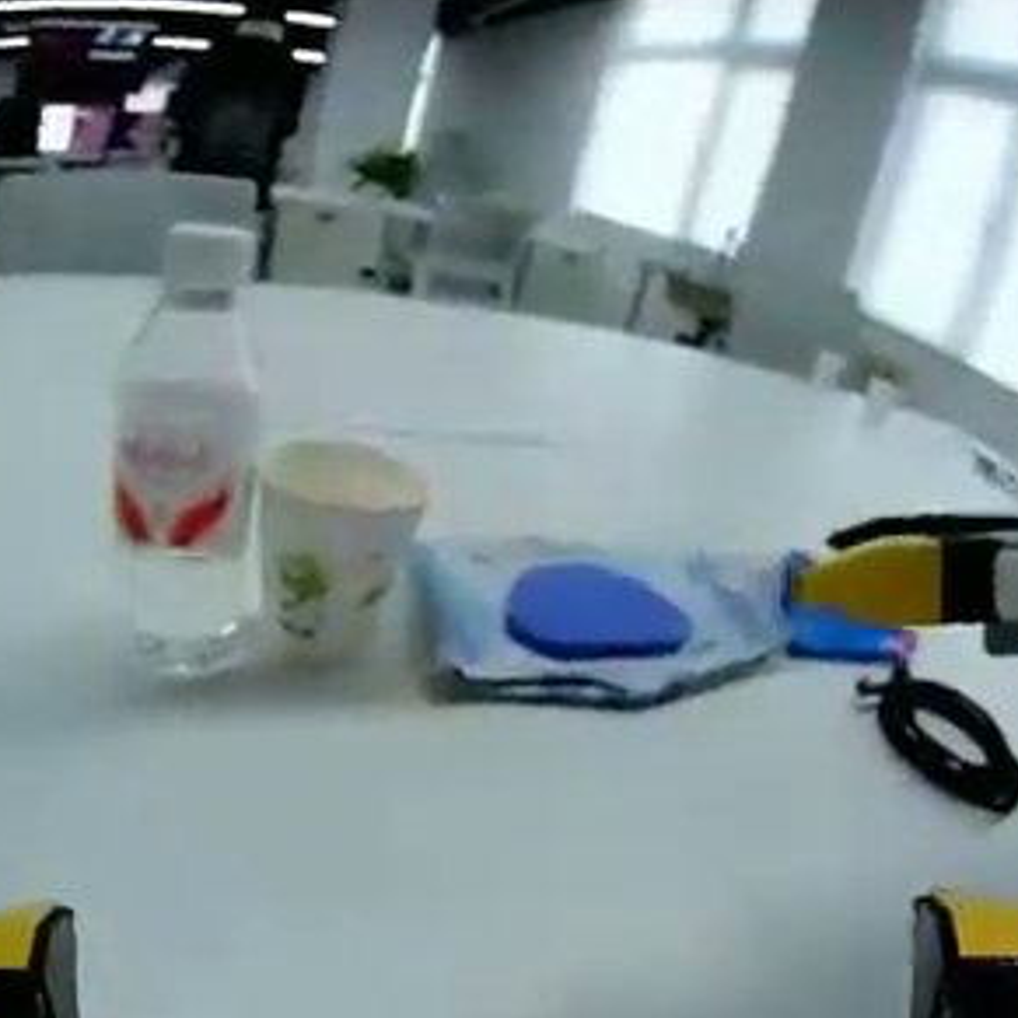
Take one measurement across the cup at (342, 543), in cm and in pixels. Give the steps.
Actual size ≈ 9.4 cm
Opposite edges: (342, 442), (342, 655)
Apparent size = 655 - 442 = 213 px
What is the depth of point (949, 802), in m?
0.33
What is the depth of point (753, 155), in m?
2.86
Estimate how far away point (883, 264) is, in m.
2.34
